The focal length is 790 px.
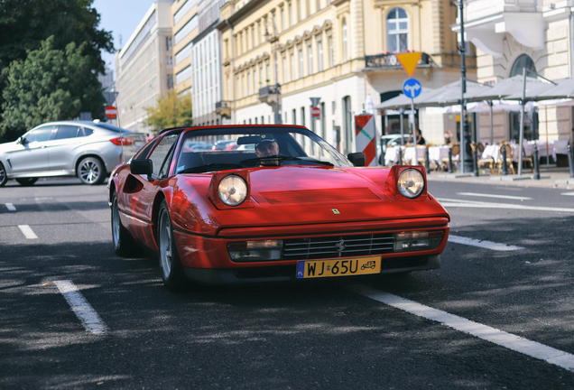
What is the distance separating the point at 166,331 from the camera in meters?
4.57

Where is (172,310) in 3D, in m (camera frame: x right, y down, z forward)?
(-0.74, 0.75, 5.17)

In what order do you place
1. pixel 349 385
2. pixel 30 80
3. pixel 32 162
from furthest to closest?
pixel 30 80, pixel 32 162, pixel 349 385

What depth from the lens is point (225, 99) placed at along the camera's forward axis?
252ft

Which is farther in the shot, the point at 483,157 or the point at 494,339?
the point at 483,157

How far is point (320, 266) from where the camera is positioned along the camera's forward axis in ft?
16.5

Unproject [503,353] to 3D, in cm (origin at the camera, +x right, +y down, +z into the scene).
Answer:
(106, 77, 387)

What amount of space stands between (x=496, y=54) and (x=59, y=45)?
24.7 m

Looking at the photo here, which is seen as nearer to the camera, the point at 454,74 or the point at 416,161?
the point at 416,161

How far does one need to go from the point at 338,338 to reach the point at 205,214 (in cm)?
131

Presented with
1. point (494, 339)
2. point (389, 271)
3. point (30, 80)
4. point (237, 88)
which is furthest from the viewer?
point (237, 88)

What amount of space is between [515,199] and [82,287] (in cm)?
924

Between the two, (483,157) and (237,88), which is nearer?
(483,157)

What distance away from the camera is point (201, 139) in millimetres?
6453

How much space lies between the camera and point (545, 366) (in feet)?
11.8

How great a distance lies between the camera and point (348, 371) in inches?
144

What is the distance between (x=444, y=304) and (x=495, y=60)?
87.5ft

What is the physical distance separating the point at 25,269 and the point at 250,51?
60.9m

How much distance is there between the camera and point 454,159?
2656 centimetres

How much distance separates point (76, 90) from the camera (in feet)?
142

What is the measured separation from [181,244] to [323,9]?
45.0 meters

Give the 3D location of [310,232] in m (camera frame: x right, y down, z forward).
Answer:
(0.15, 0.24, 5.00)

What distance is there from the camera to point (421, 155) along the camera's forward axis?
2652 cm
